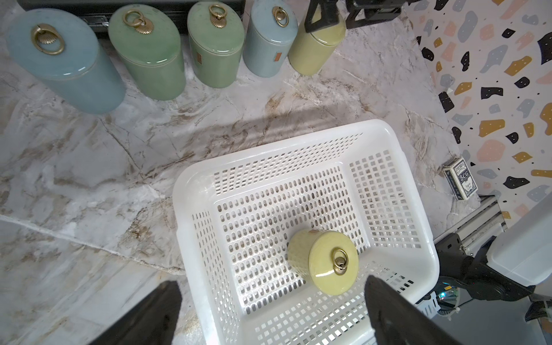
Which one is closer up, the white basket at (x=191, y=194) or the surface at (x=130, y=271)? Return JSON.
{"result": "white basket at (x=191, y=194)"}
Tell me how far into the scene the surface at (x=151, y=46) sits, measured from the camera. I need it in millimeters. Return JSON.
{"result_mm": 237}
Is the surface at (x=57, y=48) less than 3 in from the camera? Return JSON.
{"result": false}
